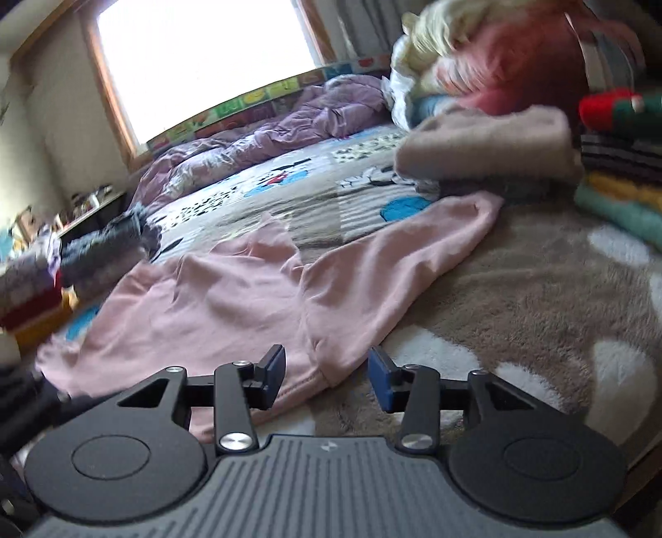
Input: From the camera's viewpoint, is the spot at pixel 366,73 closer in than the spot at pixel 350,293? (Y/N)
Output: N
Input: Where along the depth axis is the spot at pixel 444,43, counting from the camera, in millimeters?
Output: 491
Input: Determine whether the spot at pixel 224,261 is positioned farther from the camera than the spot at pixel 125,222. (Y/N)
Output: N
